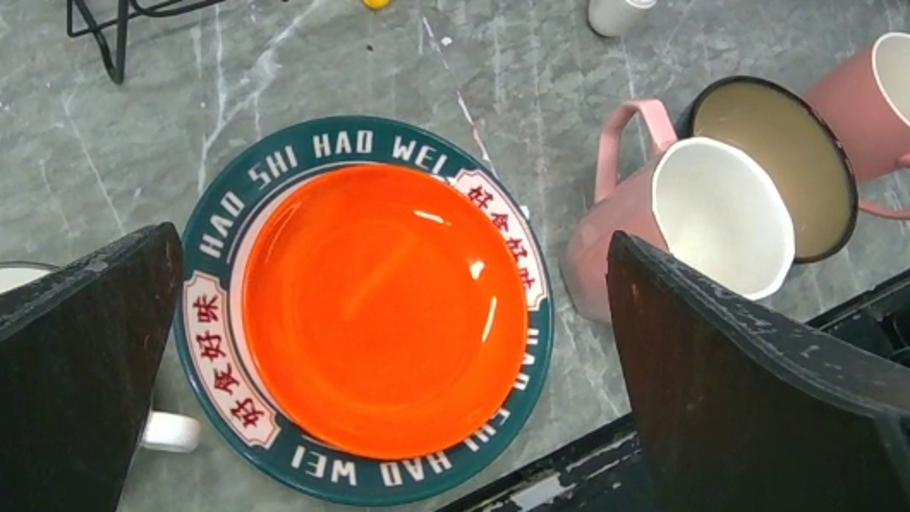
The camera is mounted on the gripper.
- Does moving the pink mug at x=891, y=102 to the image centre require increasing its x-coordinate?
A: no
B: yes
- A
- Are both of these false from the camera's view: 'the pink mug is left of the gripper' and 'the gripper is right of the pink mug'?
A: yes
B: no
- A
